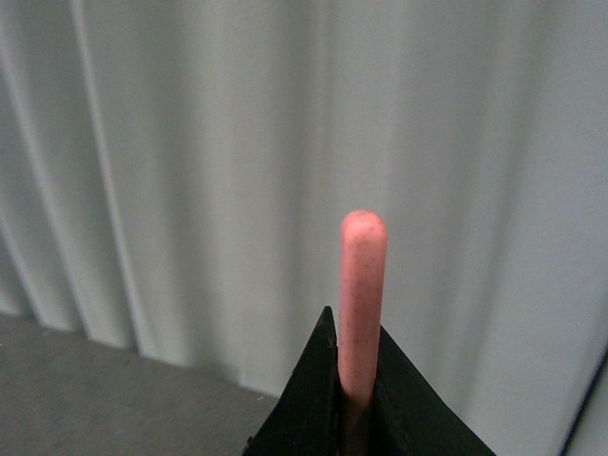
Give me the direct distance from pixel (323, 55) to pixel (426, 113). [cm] 11.7 cm.
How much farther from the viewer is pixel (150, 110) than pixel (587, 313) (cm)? 7.5 cm.
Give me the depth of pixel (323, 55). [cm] 37.7 cm.
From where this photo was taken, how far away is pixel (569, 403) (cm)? 42.5 cm.
